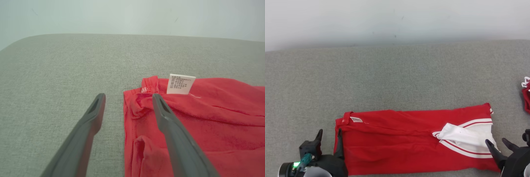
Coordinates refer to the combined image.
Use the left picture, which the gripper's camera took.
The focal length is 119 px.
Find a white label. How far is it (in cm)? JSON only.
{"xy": [180, 84], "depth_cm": 14.0}
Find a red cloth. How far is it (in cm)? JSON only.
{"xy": [213, 127], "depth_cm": 14.6}
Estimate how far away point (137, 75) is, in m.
0.210
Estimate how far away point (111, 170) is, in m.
0.124
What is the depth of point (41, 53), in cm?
26.9
